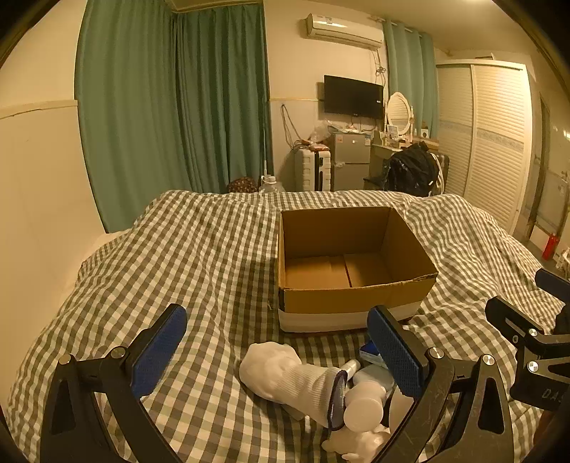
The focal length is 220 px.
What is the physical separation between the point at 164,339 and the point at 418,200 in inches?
30.30

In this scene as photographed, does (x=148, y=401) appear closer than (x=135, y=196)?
Yes

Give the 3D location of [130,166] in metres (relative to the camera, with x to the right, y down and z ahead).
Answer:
(-0.655, -0.349, 0.783)

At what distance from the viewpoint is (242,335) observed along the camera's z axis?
29.2 cm

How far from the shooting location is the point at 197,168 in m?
1.649

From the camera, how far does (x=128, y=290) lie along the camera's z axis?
22.8 cm

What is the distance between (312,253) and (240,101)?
2043 millimetres

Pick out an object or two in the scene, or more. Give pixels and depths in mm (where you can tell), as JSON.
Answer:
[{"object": "white bottle", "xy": [363, 404]}, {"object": "checked bed cover", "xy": [178, 256], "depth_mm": 318}]

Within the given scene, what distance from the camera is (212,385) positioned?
0.561ft

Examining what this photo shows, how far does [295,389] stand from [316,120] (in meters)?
2.296

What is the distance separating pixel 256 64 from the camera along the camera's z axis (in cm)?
157.9

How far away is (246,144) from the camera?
204.3cm

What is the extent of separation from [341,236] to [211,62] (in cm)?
218.2

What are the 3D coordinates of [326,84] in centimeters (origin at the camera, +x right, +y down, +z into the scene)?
(49.7, -157.2, 170.8)

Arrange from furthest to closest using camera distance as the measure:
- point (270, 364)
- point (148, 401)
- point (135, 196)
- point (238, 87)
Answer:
point (238, 87)
point (135, 196)
point (270, 364)
point (148, 401)

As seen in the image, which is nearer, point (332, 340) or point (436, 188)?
point (332, 340)

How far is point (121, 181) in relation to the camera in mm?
718

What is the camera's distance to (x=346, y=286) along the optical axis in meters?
0.368
